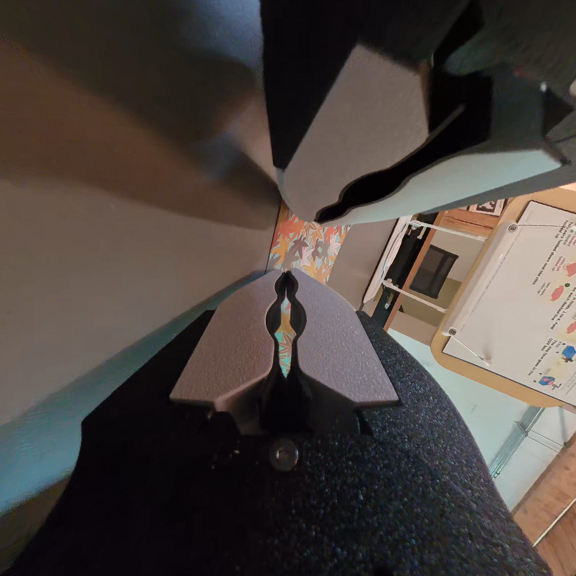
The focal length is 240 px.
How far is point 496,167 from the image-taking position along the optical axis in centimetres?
6.3

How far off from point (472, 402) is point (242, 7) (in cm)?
527.7

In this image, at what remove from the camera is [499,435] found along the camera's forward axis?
3.766 m

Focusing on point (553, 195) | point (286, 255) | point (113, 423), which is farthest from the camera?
point (553, 195)

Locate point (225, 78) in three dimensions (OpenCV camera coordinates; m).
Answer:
(-0.019, -0.063, 0.072)

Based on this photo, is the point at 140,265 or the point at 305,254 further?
the point at 305,254

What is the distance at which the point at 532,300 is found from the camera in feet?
1.311

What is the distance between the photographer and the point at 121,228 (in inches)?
2.58

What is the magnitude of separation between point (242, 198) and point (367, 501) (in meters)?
0.098

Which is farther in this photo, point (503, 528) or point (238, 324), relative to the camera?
point (238, 324)

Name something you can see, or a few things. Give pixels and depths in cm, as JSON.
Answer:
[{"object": "instruction board", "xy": [514, 296], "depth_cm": 40.5}, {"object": "table", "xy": [124, 280], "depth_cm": 7.2}, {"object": "paper", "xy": [307, 249], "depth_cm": 16.4}]

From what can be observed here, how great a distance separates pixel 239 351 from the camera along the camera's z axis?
78 mm

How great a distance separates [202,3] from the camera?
6.0cm

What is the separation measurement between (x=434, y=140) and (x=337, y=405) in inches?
2.90

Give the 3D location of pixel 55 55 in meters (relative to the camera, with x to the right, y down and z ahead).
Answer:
(-0.043, -0.043, 0.045)

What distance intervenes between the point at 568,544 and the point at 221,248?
529.0 cm

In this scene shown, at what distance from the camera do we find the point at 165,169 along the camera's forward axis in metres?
0.069

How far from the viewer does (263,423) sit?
3.89 inches
